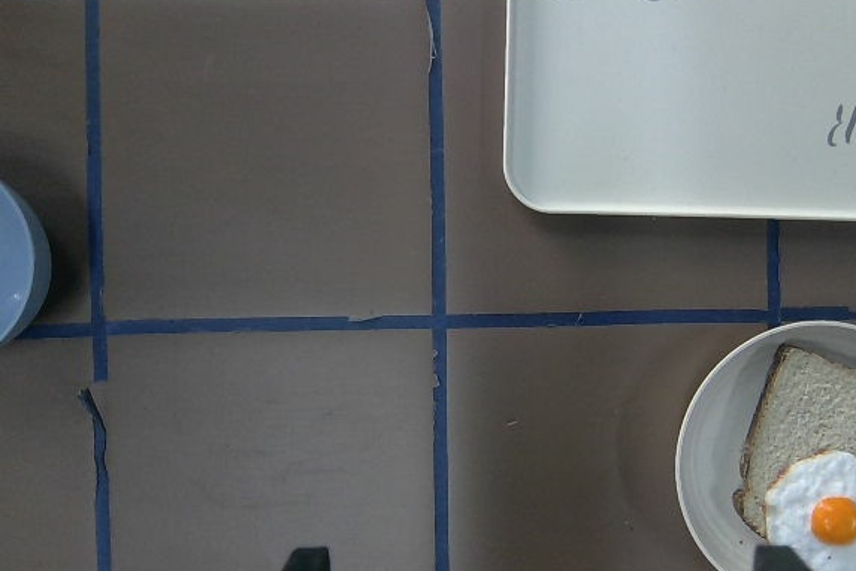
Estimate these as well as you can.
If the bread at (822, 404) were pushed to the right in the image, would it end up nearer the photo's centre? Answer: no
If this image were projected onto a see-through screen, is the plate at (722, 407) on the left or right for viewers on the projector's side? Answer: right
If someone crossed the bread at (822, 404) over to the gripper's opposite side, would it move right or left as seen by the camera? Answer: left
